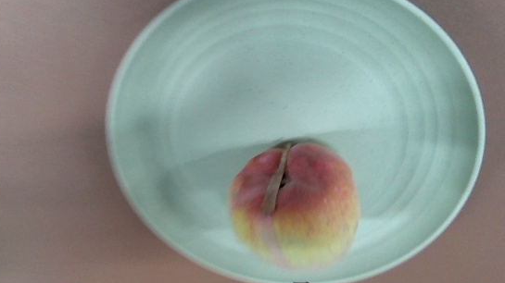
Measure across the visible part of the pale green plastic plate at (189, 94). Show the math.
Real span ~ 22.3 cm
Opposite edges: (106, 127), (484, 127)
Span in pixels = 484 - 106 = 378 px
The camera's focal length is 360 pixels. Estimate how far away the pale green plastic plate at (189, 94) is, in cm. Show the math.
Distance from the camera = focal length * real span / span in pixels = 360 * 22.3 / 378 = 21.2 cm
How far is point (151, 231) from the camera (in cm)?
31.9
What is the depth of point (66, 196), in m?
0.32
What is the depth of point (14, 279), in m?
0.42
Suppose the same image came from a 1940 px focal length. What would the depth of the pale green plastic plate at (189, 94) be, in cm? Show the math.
Distance from the camera = focal length * real span / span in pixels = 1940 * 22.3 / 378 = 114.4 cm
